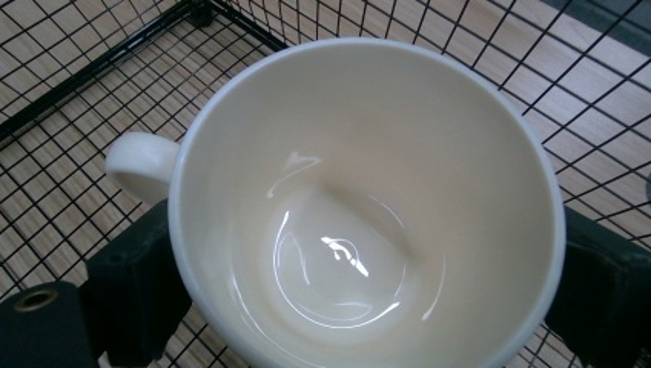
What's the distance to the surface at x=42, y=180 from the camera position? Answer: Close to 17.1 cm.
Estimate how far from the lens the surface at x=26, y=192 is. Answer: Roughly 16.8 cm.
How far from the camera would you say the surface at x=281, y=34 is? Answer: Somewhere near 21.4 cm.
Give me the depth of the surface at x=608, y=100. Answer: That's 20.2 cm.
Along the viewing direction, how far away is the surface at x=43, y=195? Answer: Roughly 16.7 cm from the viewpoint.
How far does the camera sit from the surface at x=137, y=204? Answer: I'd say 16.6 cm.
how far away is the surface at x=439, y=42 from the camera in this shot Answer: The depth is 21.8 cm.
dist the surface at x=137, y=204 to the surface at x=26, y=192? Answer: Looks like 5.8 cm.
